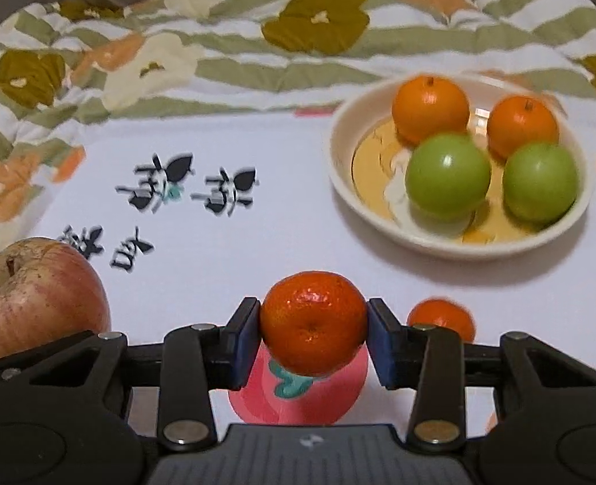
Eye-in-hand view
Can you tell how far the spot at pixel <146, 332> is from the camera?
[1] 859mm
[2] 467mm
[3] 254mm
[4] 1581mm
3
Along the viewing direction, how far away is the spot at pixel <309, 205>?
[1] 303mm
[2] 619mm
1
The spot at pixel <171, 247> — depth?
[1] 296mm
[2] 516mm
1
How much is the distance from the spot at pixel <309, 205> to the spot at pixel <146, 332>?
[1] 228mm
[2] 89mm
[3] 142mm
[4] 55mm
3
